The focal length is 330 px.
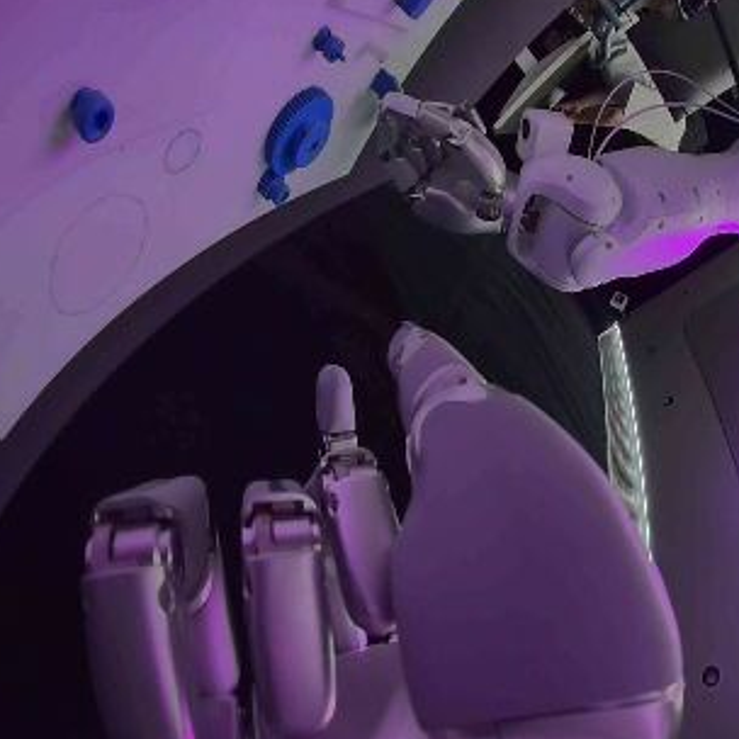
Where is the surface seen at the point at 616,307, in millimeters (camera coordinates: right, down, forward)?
(1984, -501, 2202)

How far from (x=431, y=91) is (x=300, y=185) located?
217mm

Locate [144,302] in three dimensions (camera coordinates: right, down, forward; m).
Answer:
(-0.170, -0.047, 0.220)

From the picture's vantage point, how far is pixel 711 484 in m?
0.92

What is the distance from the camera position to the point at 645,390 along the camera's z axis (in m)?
1.61

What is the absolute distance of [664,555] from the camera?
3.076 ft

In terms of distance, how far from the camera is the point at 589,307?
225.6 centimetres

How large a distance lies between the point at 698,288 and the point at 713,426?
1.17 metres

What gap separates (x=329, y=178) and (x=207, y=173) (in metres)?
0.19

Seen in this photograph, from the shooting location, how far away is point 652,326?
6.124 feet

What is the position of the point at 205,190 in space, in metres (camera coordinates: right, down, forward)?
(-0.110, -0.098, 0.200)

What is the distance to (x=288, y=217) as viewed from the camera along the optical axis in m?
0.36

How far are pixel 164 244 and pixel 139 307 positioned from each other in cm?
4.8

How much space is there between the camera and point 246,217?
0.27m

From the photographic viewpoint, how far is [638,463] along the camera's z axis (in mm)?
1356

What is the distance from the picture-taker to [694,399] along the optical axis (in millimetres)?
1244

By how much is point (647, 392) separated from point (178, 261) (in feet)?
7.60
